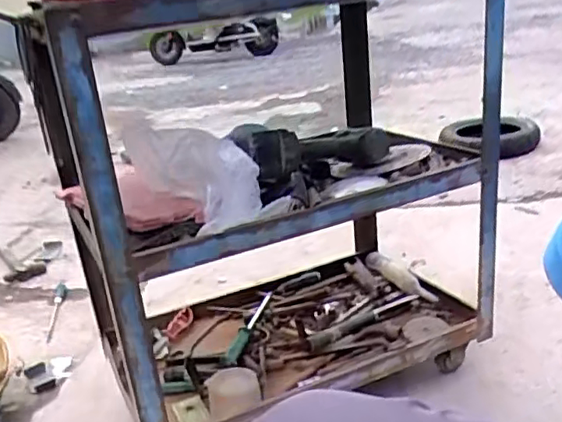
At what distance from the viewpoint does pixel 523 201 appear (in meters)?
1.821

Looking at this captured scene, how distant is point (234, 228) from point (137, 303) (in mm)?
163

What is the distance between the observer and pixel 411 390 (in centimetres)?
112.4

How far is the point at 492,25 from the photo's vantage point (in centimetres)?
89.9

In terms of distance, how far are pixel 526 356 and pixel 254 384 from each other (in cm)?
53.7

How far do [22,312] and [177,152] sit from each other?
0.970 meters

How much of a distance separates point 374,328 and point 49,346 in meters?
0.805

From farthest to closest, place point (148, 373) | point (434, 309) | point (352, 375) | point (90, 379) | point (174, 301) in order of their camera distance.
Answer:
point (174, 301), point (90, 379), point (434, 309), point (352, 375), point (148, 373)

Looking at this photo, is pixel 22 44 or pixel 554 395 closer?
pixel 22 44

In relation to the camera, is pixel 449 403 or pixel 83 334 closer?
pixel 449 403

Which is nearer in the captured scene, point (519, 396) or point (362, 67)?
point (519, 396)

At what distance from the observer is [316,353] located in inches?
42.20

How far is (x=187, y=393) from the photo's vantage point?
1008 mm

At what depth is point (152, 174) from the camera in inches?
33.64

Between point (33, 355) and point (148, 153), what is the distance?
814 mm

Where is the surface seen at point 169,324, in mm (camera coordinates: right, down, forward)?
(-224, 229, 1182)

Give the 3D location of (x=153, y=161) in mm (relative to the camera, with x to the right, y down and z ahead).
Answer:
(-180, -70, 842)

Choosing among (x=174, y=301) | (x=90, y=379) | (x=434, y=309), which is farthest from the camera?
(x=174, y=301)

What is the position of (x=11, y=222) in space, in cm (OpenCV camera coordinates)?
(-95.2, 4.2, 207.7)

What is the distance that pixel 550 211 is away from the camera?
5.647 feet

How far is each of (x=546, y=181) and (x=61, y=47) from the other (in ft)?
5.696

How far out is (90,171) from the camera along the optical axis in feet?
2.370

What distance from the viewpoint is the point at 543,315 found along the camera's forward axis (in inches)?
48.83
